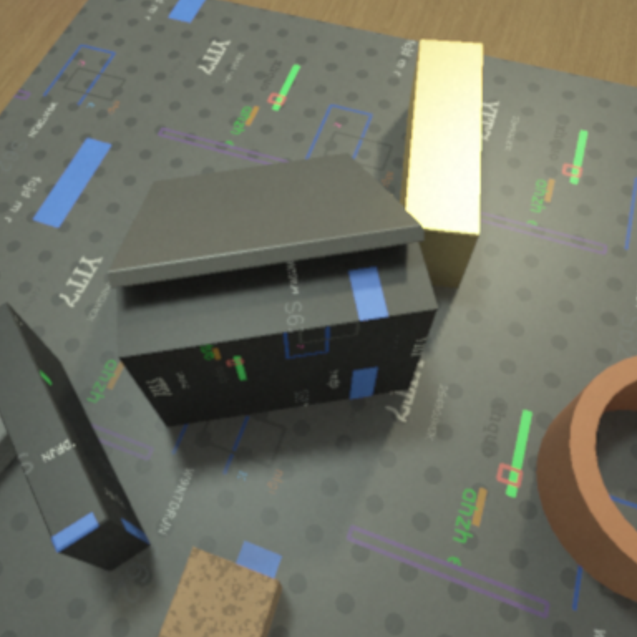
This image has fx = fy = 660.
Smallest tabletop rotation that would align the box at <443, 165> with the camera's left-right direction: 82 degrees
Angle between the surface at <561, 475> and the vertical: 0 degrees
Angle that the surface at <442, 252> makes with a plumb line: 0 degrees
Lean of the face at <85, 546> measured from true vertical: 0 degrees
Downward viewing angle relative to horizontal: 64 degrees
